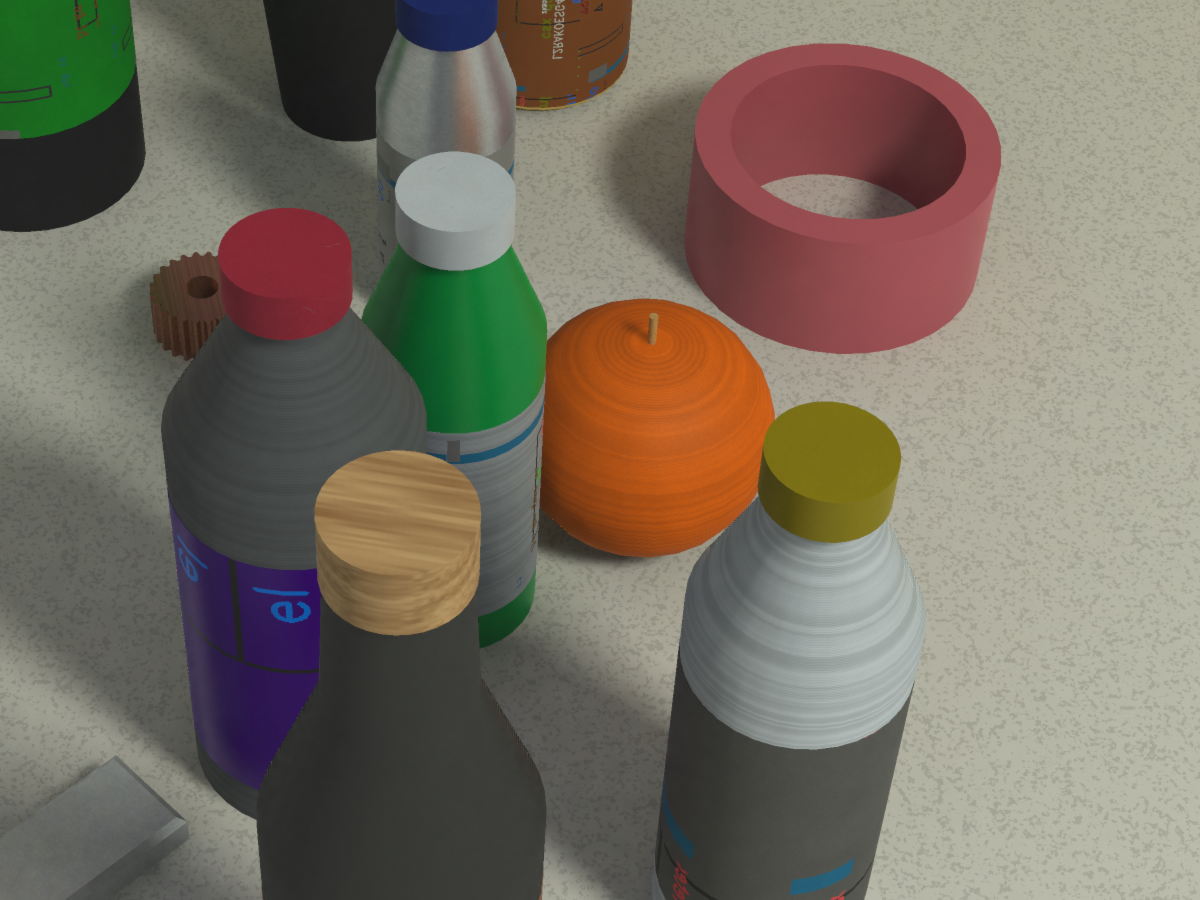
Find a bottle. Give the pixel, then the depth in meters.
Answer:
[472, 358], 0.650 meters

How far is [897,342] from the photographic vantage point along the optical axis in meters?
0.82

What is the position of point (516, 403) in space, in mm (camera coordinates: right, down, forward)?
(-22, -12, 667)

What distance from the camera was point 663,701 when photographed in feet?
2.38

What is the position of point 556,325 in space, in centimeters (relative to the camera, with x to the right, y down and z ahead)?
(-1.4, -4.0, 82.5)

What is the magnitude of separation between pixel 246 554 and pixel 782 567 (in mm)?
132

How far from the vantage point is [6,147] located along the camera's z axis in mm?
816

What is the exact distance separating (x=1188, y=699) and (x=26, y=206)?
400mm

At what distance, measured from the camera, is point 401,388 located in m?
0.61

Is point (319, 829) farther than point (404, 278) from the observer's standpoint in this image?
No

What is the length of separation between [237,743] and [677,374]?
0.16 metres

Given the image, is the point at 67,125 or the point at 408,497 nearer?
the point at 408,497

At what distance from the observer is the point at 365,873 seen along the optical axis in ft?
1.65

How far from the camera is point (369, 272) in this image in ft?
2.75

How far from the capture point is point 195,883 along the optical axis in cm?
67.6

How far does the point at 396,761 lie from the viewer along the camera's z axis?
49.0 cm

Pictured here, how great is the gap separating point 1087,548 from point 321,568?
1.201 feet

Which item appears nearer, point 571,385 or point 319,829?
point 319,829
